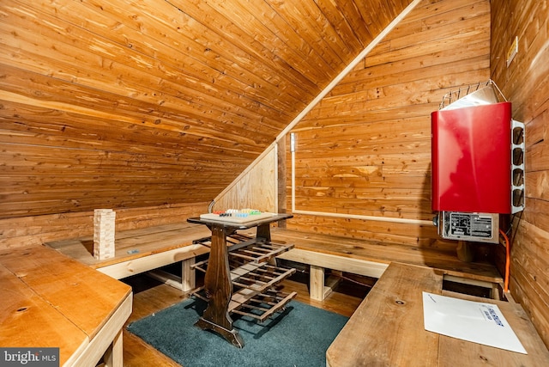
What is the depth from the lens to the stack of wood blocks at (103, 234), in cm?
202.9
